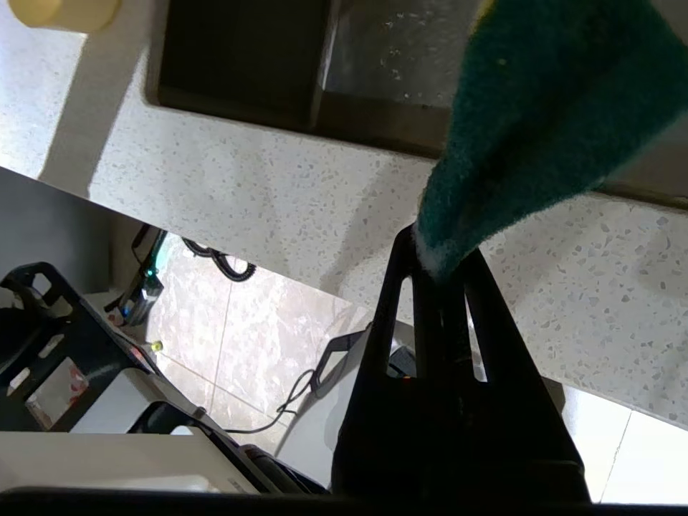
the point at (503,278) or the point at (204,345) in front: The point at (503,278)
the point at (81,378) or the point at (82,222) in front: The point at (81,378)
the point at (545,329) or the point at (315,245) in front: The point at (545,329)
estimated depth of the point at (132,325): 183.4 cm
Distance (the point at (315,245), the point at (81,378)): 32.5 cm
